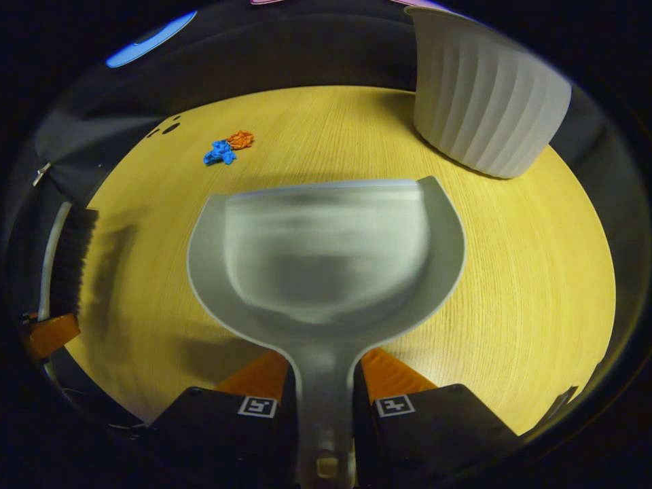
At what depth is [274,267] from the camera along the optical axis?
0.505 feet

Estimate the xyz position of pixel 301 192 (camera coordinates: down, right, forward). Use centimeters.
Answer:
(-4.6, -1.9, 16.5)

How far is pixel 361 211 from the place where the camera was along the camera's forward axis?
16.3cm

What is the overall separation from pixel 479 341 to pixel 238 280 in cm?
19.0

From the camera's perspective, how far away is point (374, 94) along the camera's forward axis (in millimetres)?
294

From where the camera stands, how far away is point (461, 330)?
0.123 m

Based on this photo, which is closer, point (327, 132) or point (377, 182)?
point (377, 182)

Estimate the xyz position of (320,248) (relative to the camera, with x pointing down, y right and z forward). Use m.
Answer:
(0.004, -0.004, 0.157)

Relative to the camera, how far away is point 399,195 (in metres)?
0.162

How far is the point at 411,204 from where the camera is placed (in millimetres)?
160

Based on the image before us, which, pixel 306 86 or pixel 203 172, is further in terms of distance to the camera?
pixel 306 86

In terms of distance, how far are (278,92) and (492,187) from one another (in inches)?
16.56

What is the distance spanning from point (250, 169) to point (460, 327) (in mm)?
254

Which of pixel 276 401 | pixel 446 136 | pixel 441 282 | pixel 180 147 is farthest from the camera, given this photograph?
pixel 180 147

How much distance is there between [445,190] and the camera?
0.597 ft

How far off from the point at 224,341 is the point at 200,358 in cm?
3.1

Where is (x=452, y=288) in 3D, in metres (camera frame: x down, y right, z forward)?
(0.028, 0.072, 0.106)

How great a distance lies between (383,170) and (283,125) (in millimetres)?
162

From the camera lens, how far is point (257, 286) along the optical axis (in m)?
0.148

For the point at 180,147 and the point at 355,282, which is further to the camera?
the point at 180,147

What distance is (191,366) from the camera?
122mm

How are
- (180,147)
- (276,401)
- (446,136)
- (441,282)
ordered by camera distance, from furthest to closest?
(180,147)
(446,136)
(441,282)
(276,401)

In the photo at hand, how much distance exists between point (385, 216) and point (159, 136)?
1.666ft
